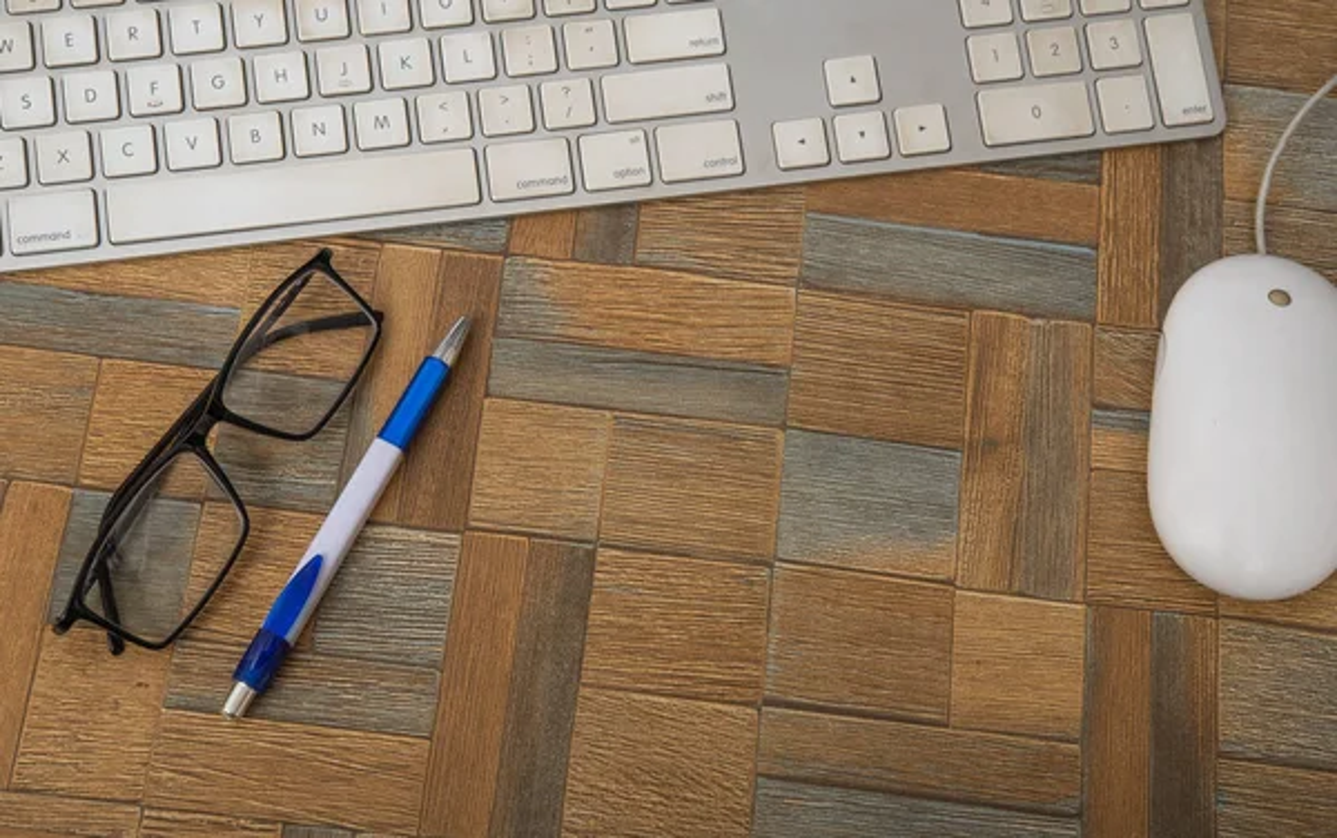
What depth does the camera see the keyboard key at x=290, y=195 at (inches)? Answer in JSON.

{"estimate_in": 22.8}

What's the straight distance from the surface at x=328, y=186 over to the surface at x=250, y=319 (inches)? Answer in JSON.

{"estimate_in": 1.9}

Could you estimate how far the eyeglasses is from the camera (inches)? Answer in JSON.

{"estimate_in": 22.1}

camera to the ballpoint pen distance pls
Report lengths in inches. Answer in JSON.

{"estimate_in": 21.8}

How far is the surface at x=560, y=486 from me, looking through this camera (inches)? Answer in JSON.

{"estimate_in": 22.3}

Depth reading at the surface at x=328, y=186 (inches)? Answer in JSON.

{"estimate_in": 22.9}

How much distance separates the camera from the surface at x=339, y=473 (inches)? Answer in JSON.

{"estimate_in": 22.3}

